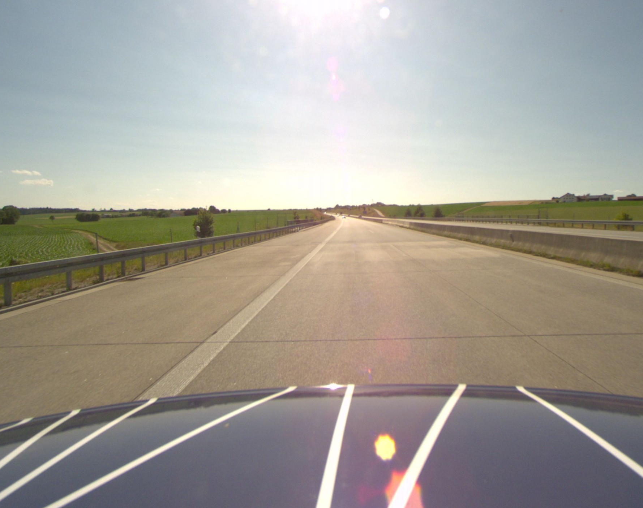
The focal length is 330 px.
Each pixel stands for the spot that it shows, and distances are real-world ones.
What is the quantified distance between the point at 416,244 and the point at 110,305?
13995 millimetres

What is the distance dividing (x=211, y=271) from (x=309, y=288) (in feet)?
15.0

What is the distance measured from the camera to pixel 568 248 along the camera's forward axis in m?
9.60

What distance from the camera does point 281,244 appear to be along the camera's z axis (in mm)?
21274

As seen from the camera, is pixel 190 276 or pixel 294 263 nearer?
pixel 190 276

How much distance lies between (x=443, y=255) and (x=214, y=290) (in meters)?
8.44

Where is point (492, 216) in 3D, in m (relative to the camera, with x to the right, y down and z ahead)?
(25.38, -5.48, 46.26)

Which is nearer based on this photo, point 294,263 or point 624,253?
point 624,253

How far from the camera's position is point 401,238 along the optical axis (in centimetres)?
2154

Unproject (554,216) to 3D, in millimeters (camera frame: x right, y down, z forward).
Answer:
(27267, -4268, 35684)

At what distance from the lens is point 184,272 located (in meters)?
11.3

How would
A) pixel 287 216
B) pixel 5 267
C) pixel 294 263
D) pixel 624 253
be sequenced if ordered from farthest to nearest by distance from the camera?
pixel 5 267
pixel 287 216
pixel 294 263
pixel 624 253

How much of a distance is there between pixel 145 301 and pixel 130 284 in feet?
8.82

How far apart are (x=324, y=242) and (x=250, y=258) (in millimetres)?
7956

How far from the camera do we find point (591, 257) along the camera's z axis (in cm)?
864

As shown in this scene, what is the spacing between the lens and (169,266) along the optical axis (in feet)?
42.4

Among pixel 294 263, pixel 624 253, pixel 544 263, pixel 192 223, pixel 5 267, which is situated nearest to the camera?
pixel 624 253

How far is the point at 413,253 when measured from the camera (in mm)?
13412

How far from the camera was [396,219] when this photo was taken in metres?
49.1

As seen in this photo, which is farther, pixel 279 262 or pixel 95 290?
pixel 279 262

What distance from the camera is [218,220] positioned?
29314 millimetres

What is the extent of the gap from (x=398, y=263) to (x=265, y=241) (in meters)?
15.1

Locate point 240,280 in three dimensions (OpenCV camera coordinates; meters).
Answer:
(-2.16, 0.69, 9.33)
